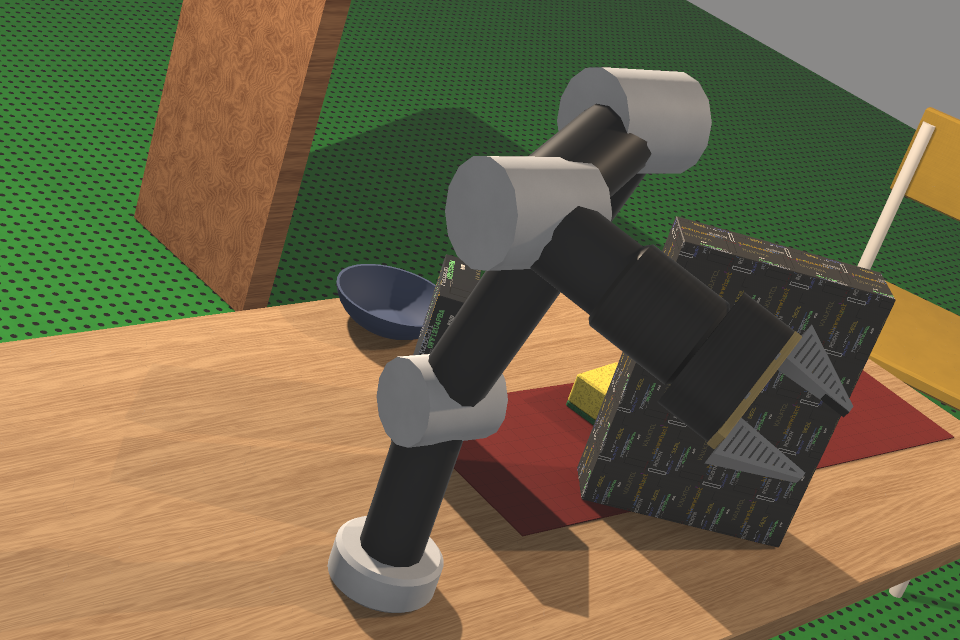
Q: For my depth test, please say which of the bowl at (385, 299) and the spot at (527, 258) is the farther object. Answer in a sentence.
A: The bowl at (385, 299) lies farther out.
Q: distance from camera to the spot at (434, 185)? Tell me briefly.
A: Looks like 14.8 ft.
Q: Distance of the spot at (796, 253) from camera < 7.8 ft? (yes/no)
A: yes
